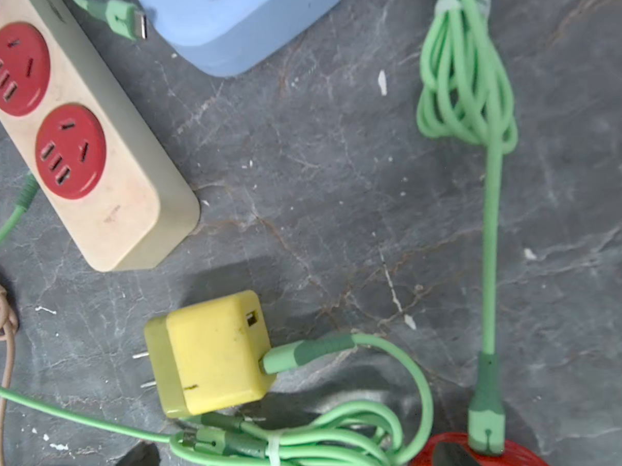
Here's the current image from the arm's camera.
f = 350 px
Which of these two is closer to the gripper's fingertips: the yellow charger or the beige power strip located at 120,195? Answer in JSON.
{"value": "yellow charger"}

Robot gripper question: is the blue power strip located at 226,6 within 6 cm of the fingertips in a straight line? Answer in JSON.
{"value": false}

